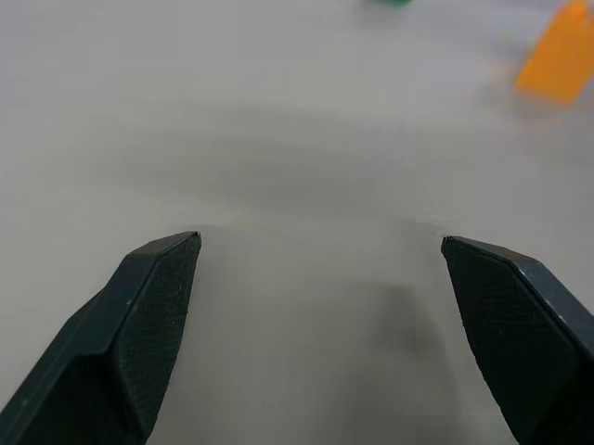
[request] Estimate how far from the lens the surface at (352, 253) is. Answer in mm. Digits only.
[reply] 114
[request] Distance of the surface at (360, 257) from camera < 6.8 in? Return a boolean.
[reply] True
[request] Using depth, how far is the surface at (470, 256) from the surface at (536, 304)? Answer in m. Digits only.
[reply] 0.023
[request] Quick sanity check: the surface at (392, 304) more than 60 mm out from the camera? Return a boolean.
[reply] True
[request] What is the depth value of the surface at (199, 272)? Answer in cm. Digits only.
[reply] 10.5
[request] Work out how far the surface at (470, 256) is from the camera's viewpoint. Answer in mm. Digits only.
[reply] 85
